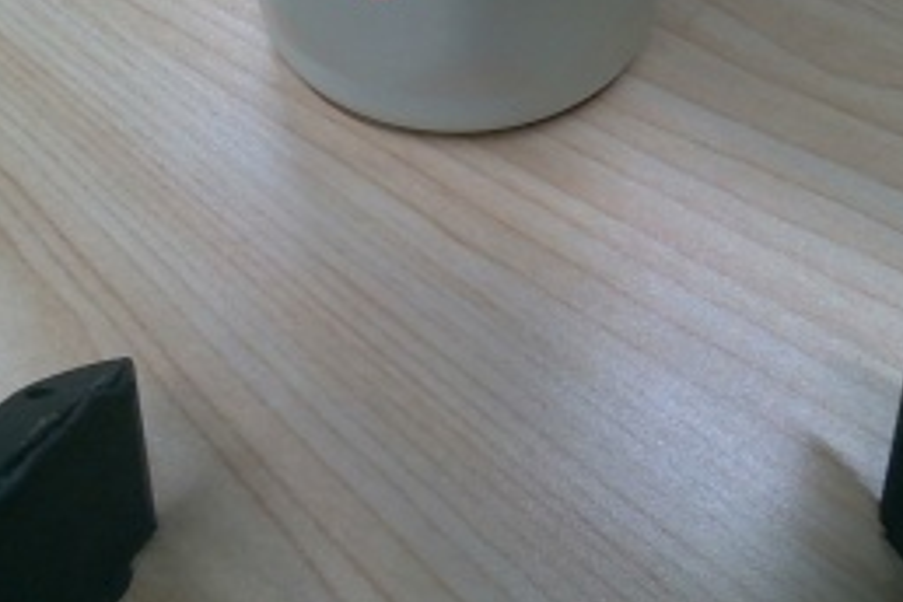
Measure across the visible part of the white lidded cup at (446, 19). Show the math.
Real size ~ 5.7 cm
Opposite edges: (267, 19), (649, 19)
Size in pixels = 649 - 267 = 382 px
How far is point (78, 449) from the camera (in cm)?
6.7
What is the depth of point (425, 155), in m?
0.118
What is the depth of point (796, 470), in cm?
9.6
